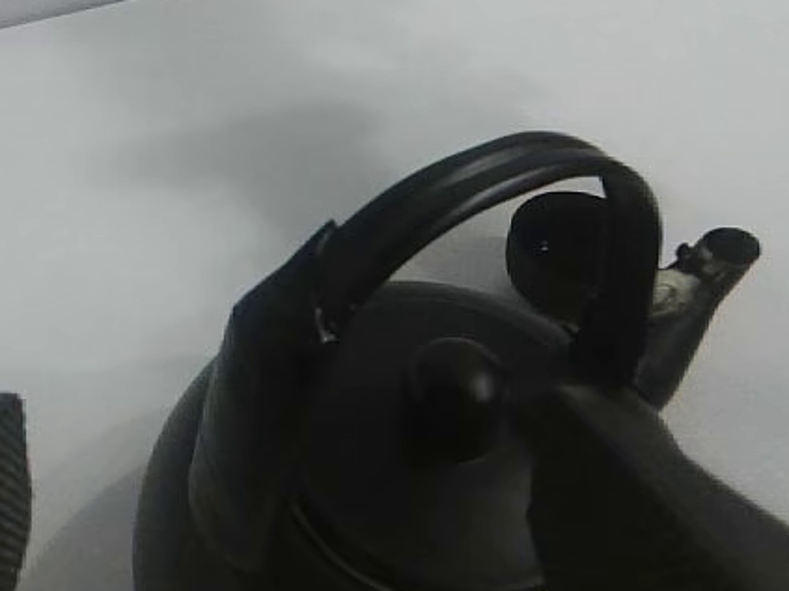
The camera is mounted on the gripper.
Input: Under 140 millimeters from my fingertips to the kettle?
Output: Yes.
